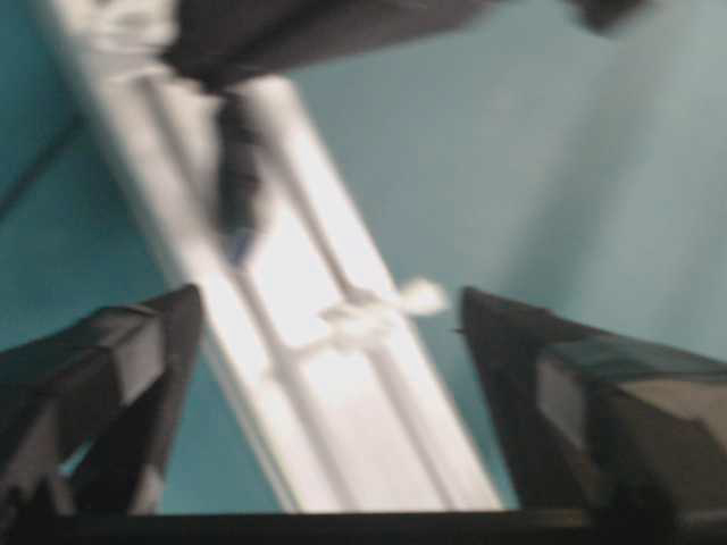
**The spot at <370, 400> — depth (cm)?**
Close to 22.4 cm.

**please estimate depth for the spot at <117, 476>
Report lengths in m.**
0.125 m or so.

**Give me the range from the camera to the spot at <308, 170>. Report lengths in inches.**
The camera is 9.2 in from the spot at <308, 170>.

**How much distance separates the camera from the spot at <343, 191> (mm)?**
Roughly 269 mm from the viewpoint.

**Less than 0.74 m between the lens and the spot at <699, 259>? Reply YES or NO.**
YES

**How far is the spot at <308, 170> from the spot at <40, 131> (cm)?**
Approximately 8.7 cm.

